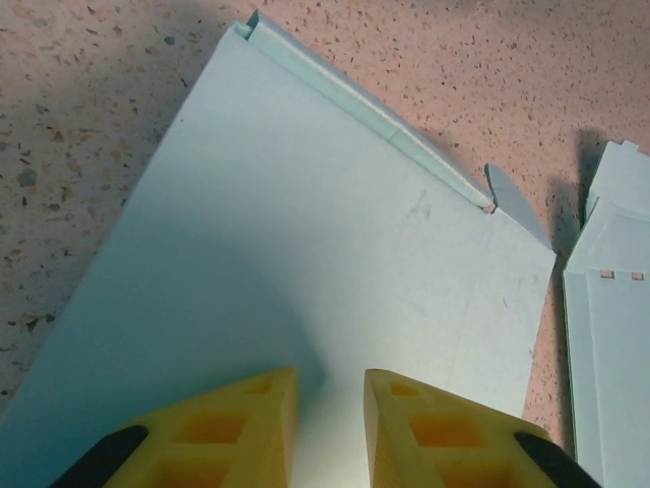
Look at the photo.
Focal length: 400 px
Looking at the wide panel located at column 306, row 234 and the point at column 98, row 378, the camera sits closer to the point at column 98, row 378.
The 3D distance between the point at column 228, row 379 and the point at column 98, row 378 comes to 1.0 inches.
The 3D distance between the wide panel located at column 306, row 234 and the point at column 343, row 128 comes to 1.3 inches.
From the lens, the point at column 313, row 165 is about 4.1 inches away.
In this image, the depth of the point at column 228, row 379 is roughly 3.4 inches.
The depth at the point at column 343, row 128 is 4.4 inches.
The distance between the lens and the point at column 500, row 456 is 2.2 inches.
